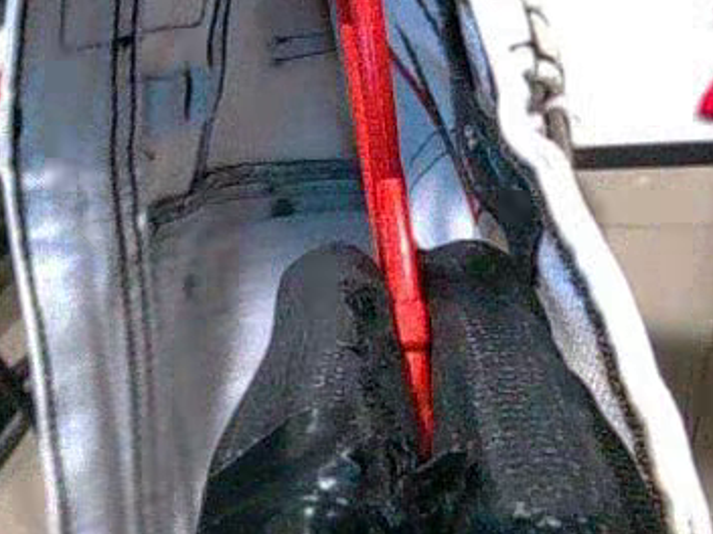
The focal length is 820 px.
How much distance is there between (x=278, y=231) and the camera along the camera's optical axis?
0.176 metres

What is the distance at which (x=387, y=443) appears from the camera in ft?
0.210

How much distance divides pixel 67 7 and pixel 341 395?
0.112 metres

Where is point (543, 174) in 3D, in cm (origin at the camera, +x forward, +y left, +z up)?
(9.1, -2.1, 1.0)

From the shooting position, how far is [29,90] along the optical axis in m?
0.149

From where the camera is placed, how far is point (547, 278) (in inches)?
3.51

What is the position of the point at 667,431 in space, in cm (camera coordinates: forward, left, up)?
(7.6, -2.8, -1.5)

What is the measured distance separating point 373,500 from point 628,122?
405mm

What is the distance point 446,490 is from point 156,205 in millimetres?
123

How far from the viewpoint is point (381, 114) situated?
9.0 centimetres

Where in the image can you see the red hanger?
(367, 100)

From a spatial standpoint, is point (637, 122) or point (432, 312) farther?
point (637, 122)

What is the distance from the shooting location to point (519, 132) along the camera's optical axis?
94 mm

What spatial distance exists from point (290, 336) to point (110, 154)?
0.337 ft

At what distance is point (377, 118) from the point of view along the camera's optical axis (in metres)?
0.091

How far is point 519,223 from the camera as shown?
0.098 metres

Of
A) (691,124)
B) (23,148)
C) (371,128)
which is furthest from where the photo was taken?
(691,124)

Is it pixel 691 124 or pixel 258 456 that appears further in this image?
pixel 691 124
